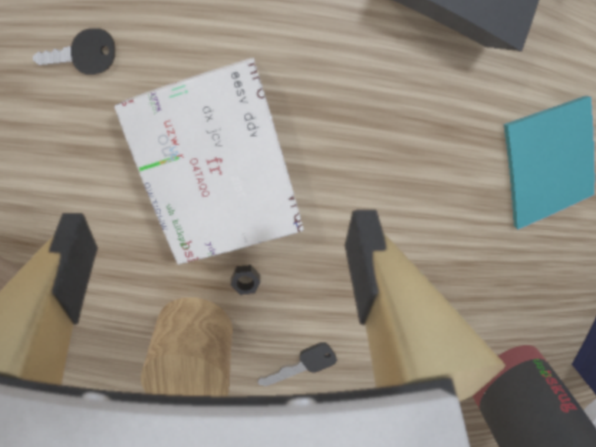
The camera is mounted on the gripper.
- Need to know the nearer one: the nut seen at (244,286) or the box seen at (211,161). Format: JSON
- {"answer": "box"}
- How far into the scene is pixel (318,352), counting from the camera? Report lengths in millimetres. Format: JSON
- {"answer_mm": 226}
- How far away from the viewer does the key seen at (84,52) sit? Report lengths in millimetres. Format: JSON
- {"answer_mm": 147}
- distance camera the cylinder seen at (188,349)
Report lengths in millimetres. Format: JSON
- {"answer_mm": 171}
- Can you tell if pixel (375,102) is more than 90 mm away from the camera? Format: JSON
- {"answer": true}
